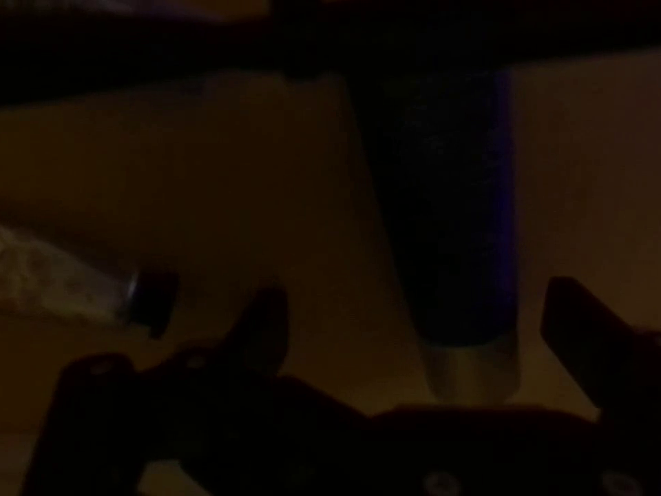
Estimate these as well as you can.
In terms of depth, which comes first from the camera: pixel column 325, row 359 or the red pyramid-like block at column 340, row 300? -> not in view
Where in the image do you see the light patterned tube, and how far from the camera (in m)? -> column 21, row 269, 0.13 meters
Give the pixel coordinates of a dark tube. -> column 447, row 206
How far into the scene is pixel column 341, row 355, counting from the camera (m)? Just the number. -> 0.17
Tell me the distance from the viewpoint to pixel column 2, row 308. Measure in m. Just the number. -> 0.13
